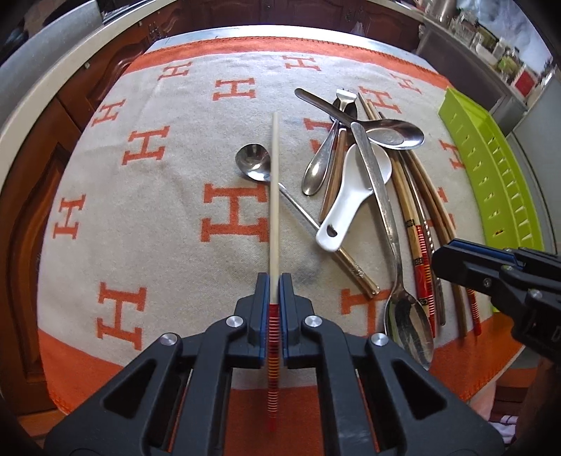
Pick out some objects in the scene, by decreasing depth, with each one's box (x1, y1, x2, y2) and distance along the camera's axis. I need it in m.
1. metal spoon: [295, 88, 424, 150], 0.168 m
2. metal spoon: [301, 89, 357, 196], 0.155 m
3. metal spoon: [235, 144, 380, 297], 0.153 m
4. white ceramic spoon: [316, 144, 392, 252], 0.148 m
5. orange and white cloth: [38, 37, 519, 455], 0.139 m
6. metal spoon: [351, 122, 434, 370], 0.108 m

